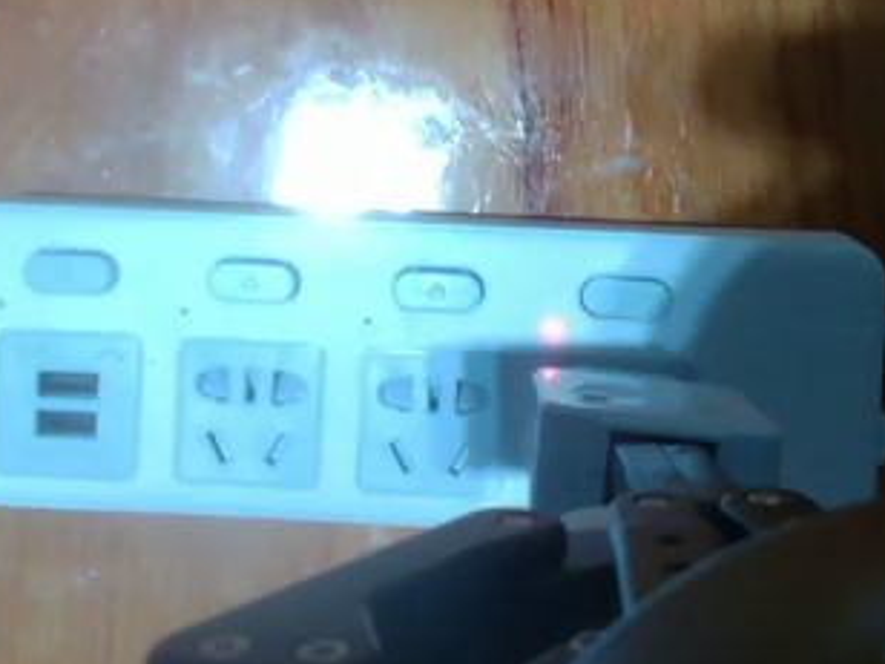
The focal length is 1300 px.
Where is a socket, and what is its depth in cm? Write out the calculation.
Location: (254, 392)
Edges: (180, 410), (320, 416)
Size in the image = √((320 - 180)² + (416 - 410)²) = 140 px
Physical size ≈ 3.2 cm
Depth = focal length · physical size / size in the image = 1300 · 3.2 / 140 = 29.7 cm
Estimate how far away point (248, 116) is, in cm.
32.7
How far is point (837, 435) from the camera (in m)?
0.288
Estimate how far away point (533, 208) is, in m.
0.323
